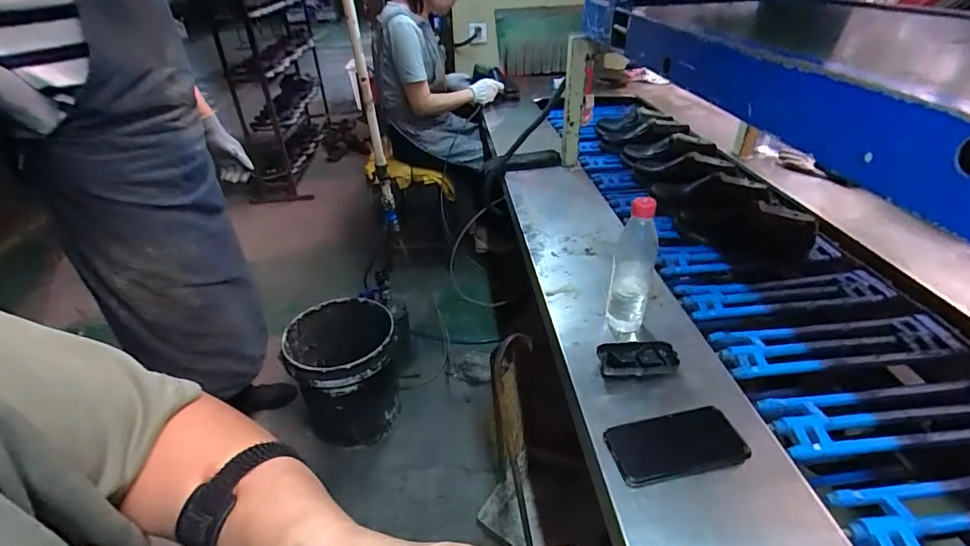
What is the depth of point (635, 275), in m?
0.680
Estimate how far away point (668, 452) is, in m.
0.570
